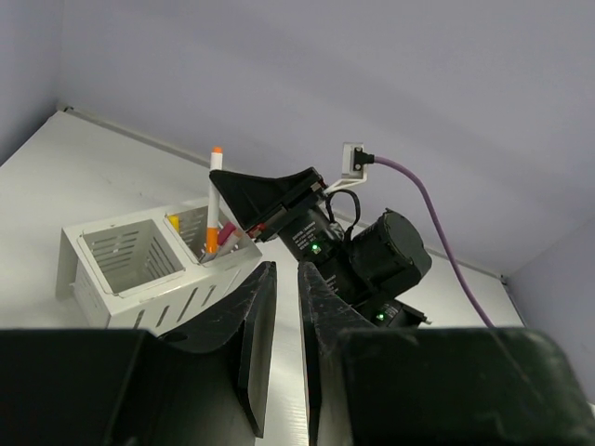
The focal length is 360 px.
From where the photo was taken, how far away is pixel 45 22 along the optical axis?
1.735ft

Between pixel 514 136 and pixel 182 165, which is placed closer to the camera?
pixel 182 165

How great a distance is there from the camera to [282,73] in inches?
25.54

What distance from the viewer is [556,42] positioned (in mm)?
624

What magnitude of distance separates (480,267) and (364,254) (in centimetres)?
80.8

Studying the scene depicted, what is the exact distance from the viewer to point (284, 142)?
0.741m

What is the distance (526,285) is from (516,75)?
1.960 feet

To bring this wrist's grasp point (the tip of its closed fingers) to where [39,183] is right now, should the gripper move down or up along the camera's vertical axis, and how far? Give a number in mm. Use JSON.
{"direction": "up", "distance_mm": 80}

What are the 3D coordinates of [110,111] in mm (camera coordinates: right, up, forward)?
(-360, 222, 684)

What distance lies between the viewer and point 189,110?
689 millimetres

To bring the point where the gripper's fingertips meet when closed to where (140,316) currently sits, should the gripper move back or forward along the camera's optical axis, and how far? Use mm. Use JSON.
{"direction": "forward", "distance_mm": 209}

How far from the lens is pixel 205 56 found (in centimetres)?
62.4

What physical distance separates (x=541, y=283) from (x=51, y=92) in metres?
1.188

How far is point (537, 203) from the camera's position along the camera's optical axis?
0.867 m

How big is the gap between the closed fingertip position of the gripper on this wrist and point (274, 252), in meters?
0.503

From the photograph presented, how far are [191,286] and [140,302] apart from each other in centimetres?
6.0

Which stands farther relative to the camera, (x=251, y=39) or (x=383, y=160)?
(x=251, y=39)

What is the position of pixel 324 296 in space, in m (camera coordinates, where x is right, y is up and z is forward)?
(0.007, -0.019, 0.102)

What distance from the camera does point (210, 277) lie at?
0.400 metres

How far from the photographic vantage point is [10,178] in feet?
1.620

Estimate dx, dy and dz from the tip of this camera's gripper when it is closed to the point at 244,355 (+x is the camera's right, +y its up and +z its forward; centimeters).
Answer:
(-0.5, -1.0, -7.5)

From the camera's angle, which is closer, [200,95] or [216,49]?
[216,49]

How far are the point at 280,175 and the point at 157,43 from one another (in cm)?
33.6

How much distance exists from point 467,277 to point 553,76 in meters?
0.498

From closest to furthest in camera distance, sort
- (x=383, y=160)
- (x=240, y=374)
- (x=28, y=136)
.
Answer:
(x=240, y=374)
(x=383, y=160)
(x=28, y=136)

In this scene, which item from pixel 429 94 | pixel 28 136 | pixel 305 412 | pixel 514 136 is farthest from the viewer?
pixel 514 136

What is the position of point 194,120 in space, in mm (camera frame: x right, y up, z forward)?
(-204, 209, 703)
